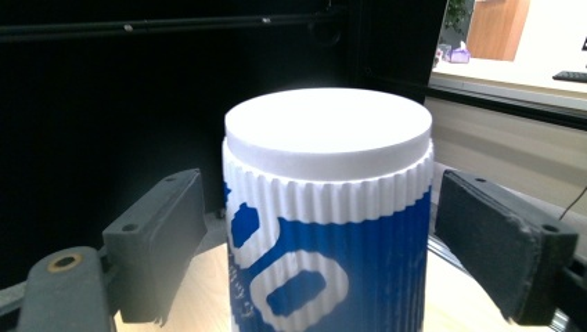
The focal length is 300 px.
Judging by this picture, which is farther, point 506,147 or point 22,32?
point 506,147

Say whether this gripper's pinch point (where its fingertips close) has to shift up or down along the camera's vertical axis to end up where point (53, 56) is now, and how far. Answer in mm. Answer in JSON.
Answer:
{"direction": "up", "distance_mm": 340}

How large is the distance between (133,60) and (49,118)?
0.323 m

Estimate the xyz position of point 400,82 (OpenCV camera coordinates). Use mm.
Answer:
(482, -373, 1342)

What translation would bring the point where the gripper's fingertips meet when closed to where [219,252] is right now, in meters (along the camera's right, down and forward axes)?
(-0.148, 0.159, 0.458)

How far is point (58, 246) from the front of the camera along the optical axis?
3.676 feet

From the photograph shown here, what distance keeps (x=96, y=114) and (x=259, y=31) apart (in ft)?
2.292

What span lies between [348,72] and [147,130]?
3.246ft

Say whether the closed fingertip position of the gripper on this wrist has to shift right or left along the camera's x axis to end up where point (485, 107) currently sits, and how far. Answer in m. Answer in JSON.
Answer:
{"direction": "right", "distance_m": 0.691}

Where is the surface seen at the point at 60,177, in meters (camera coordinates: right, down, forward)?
(-0.807, 0.042, 1.035)

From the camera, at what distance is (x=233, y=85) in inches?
50.23

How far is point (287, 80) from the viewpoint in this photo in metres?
1.418

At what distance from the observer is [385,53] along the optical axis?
137.8 cm

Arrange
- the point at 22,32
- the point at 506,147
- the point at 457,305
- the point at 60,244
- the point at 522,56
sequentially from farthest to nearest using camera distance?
the point at 522,56, the point at 506,147, the point at 60,244, the point at 22,32, the point at 457,305

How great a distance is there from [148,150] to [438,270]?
3.514 ft

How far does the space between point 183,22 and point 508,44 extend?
13.615 feet

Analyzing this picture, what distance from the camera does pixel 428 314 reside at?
43.8 cm

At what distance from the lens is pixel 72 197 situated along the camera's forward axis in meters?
1.080

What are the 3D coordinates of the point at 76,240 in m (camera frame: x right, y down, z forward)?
(-0.832, 0.287, 1.149)

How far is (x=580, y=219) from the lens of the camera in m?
1.224

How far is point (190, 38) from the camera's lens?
43.75 inches

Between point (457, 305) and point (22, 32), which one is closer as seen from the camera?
point (457, 305)

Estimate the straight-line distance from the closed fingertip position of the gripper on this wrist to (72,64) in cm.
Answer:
113.6

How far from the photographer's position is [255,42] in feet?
4.142

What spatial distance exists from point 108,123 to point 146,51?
28.6cm

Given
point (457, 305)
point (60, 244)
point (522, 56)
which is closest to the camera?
point (457, 305)

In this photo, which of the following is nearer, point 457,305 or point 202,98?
point 457,305
